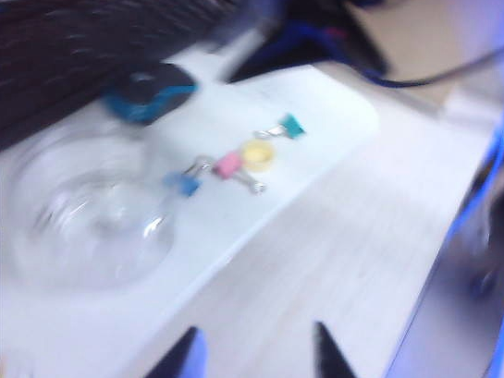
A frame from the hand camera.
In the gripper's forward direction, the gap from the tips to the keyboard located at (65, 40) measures 36 centimeters.
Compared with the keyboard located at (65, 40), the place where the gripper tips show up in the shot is lower.
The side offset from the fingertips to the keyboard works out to 22 centimeters to the left.
